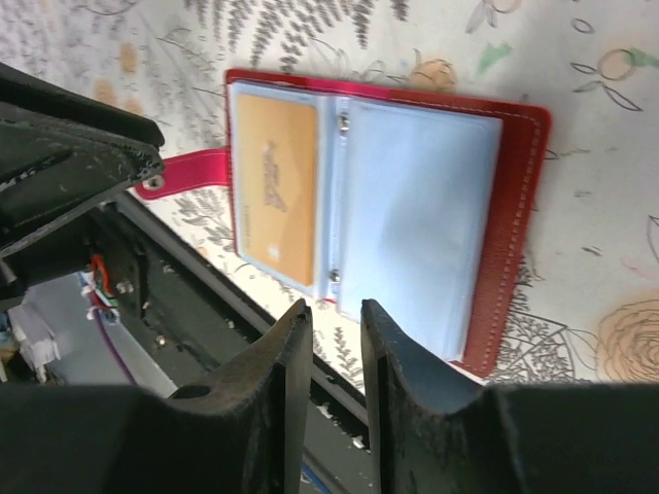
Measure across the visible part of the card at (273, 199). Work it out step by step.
Physical size ~ 8.5 cm
Opposite edges: (272, 269), (276, 100)
Apparent size = sqrt((276 - 272)**2 + (269 - 100)**2) = 169 px
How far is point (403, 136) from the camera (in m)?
0.16
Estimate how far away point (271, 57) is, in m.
0.20
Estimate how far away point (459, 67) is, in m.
0.15
